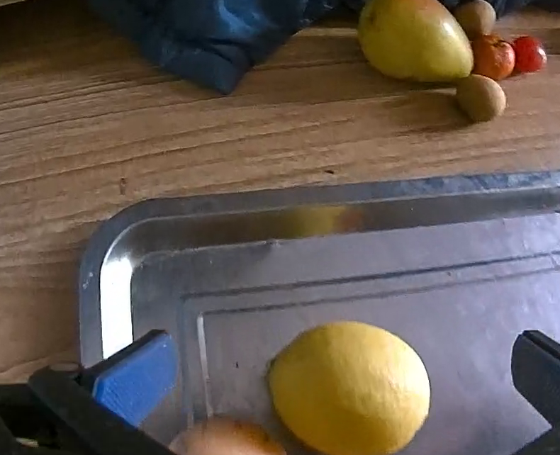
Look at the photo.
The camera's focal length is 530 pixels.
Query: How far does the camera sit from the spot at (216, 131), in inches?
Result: That's 11.0 in.
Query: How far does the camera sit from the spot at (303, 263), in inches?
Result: That's 10.0 in.
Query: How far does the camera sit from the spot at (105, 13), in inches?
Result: That's 11.0 in.
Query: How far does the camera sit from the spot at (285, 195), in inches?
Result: That's 9.9 in.
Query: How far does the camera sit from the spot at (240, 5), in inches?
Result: That's 10.6 in.
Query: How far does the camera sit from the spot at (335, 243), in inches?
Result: That's 10.1 in.
